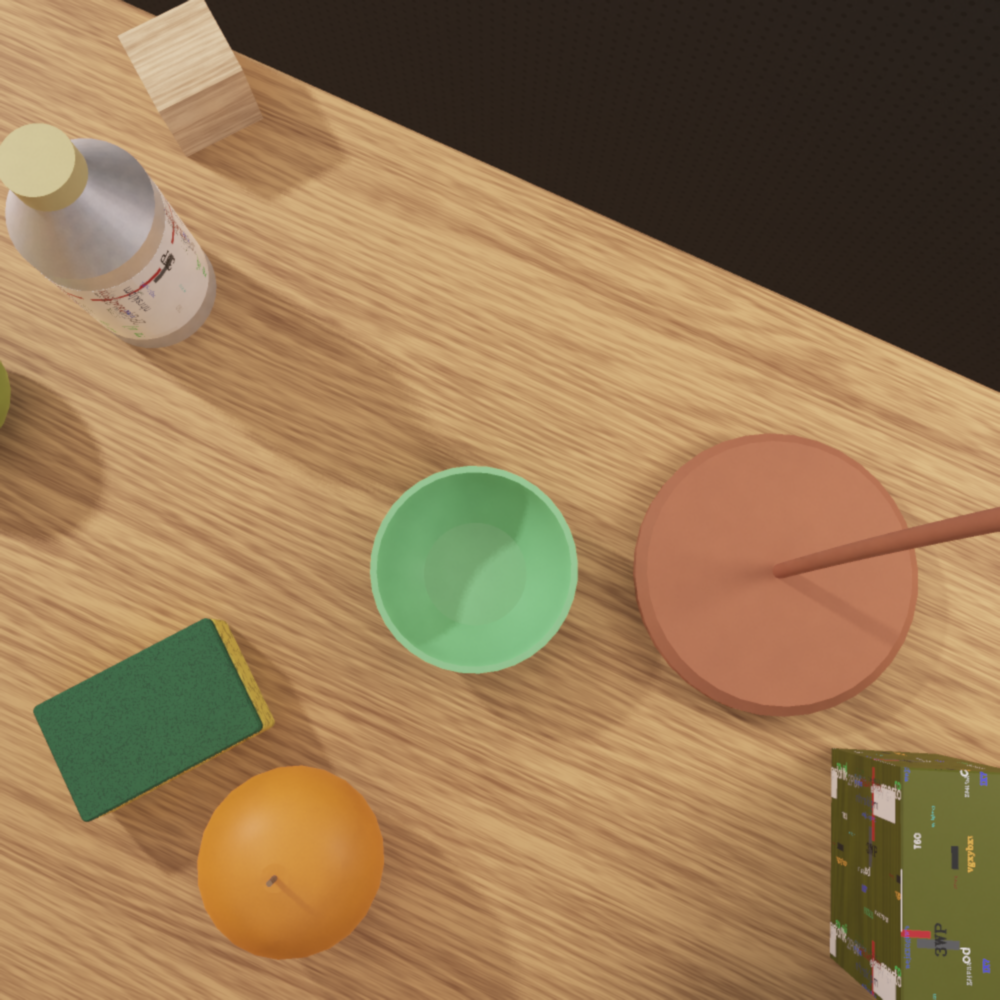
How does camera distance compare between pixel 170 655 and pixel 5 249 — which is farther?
pixel 5 249

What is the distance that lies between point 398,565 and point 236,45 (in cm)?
104.1

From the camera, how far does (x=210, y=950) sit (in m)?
0.48

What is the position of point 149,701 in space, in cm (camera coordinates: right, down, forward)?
(-16.0, 9.2, 46.9)

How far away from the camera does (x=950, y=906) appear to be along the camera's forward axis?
1.331 ft

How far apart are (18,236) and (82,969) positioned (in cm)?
33.5

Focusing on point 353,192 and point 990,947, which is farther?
point 353,192

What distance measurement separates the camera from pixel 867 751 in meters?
0.49

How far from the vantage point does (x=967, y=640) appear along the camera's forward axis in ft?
1.67

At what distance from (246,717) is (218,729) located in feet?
0.04

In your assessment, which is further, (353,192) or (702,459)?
(353,192)

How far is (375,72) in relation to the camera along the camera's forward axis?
1.20 m

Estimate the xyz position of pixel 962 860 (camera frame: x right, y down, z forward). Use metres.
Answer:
(0.184, 0.144, 0.408)

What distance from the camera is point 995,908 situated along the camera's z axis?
1.331 feet

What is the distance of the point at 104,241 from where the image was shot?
0.42 metres

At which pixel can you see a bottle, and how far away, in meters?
(105, 235), 0.420 meters

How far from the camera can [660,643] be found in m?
0.49

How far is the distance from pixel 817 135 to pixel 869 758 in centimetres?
67.2

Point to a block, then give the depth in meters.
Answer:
(191, 76), 0.500 meters
